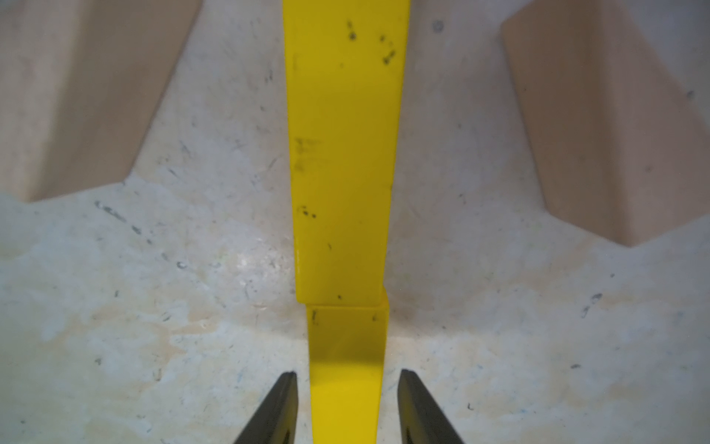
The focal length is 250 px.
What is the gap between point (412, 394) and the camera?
2.97 inches

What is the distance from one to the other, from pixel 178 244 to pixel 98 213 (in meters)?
0.028

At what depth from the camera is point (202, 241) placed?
0.092 metres

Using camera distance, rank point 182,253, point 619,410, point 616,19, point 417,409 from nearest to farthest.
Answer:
point 616,19
point 417,409
point 182,253
point 619,410

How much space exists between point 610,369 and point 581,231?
0.245ft

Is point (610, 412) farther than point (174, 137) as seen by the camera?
Yes

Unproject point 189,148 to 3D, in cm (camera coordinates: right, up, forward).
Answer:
(-5.2, 2.4, 8.0)

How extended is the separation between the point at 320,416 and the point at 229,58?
11.4cm

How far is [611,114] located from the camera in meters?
0.054

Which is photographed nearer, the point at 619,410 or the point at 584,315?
the point at 584,315

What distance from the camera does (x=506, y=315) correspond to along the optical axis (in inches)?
4.10

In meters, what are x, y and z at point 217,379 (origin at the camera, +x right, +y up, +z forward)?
(-0.063, -0.066, 0.118)

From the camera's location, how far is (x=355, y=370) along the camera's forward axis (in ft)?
0.274

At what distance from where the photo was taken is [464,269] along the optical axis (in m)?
0.096

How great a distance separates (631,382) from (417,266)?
0.124 metres

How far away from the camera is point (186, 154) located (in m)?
0.081

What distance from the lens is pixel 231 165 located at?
8.2 centimetres
